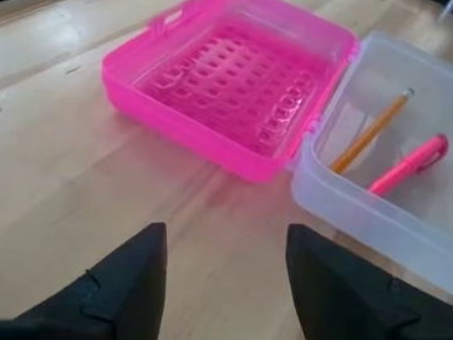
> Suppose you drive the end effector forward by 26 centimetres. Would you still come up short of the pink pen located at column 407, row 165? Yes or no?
no
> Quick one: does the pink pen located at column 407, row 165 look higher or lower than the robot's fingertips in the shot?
higher
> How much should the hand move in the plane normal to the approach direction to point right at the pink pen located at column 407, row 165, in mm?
right: 131 millimetres; down: 30 millimetres
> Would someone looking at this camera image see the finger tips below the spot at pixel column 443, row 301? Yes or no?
no
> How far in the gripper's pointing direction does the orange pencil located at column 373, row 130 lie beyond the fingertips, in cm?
19.1 centimetres
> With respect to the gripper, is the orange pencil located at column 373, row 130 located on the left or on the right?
right
